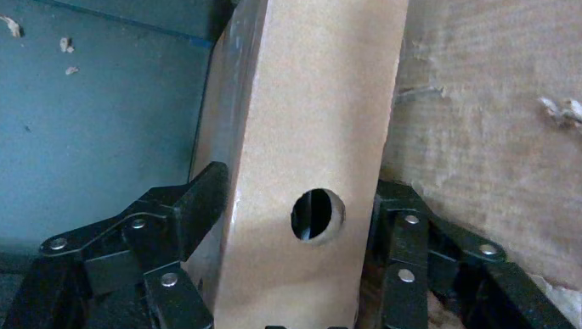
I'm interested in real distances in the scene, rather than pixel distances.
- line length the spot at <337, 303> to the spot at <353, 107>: 0.068 metres
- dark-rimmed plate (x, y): no dark-rimmed plate visible
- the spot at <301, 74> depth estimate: 0.121 metres
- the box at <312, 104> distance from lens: 0.123 metres
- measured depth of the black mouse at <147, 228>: not visible
